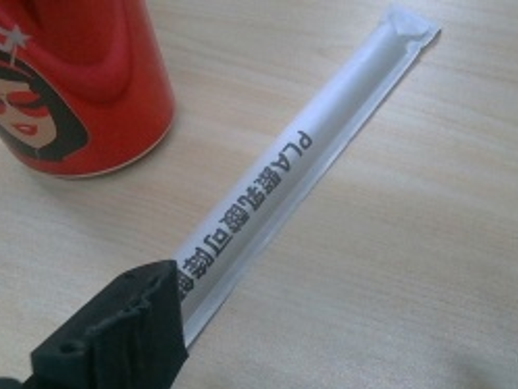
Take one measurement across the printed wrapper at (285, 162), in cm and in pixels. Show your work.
True size ≈ 1.8 cm
Edges: (269, 150), (313, 185)
Apparent size = √((313 − 269)² + (185 − 150)²) = 56 px
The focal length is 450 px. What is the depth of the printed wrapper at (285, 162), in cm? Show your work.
Depth = focal length × true size / apparent size = 450 × 1.8 / 56 = 14.5 cm
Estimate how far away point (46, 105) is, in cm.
12.0
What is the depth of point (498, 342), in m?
0.121
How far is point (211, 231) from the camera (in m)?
0.123
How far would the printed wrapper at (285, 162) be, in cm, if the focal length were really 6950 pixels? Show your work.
Depth = focal length × true size / apparent size = 6950 × 1.8 / 56 = 223.4 cm
